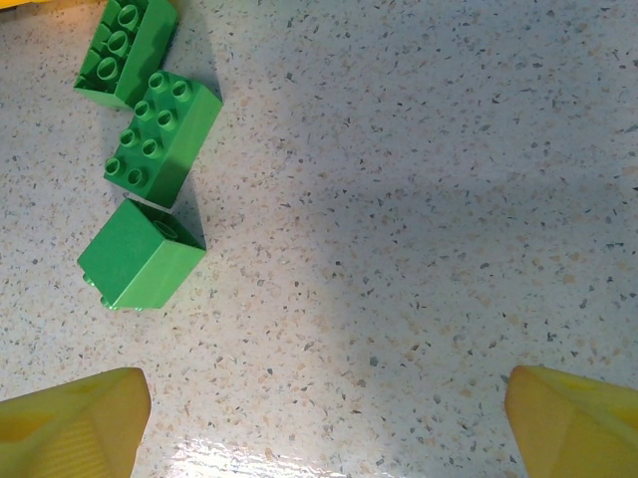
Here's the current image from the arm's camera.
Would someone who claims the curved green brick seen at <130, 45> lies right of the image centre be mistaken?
yes

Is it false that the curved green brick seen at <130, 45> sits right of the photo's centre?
yes

